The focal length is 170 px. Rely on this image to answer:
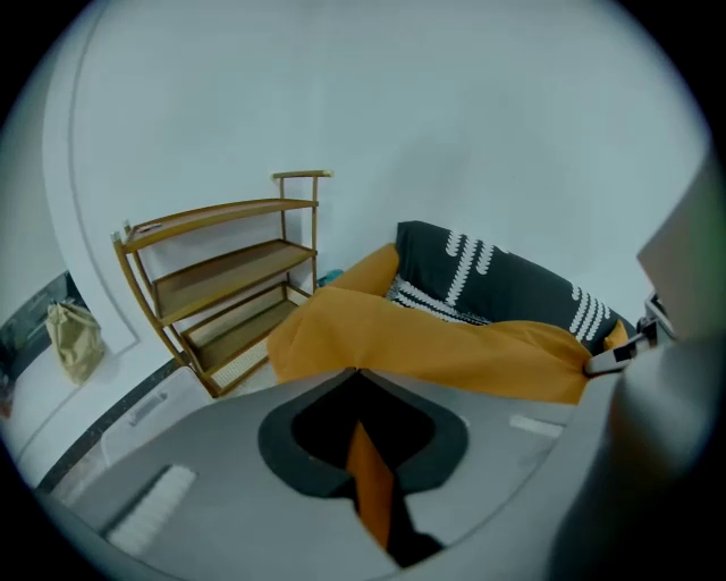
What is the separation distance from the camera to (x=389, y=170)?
629 millimetres

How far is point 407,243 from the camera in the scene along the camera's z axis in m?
0.655

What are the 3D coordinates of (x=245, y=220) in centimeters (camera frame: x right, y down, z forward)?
(-53.1, -31.7, 67.3)

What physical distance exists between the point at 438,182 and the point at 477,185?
0.148m

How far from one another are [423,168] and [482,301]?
1.878 ft

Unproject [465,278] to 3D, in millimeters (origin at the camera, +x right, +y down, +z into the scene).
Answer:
(404, -41, 599)

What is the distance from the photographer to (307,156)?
73.7cm

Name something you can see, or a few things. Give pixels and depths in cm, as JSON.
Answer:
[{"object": "wooden shelf rack", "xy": [226, 284], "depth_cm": 49.1}, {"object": "pillow", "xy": [499, 281], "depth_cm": 54.8}]

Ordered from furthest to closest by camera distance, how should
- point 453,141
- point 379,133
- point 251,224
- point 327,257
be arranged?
point 327,257
point 251,224
point 379,133
point 453,141

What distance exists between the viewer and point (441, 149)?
50.7cm

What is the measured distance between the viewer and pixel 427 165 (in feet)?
1.832

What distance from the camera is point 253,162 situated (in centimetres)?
58.7

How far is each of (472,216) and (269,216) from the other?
92.2 centimetres

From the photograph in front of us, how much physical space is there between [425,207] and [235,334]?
1.098 m

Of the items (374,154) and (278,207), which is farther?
(374,154)

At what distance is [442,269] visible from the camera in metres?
0.625

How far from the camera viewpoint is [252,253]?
2.290 ft

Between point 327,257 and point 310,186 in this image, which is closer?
point 310,186
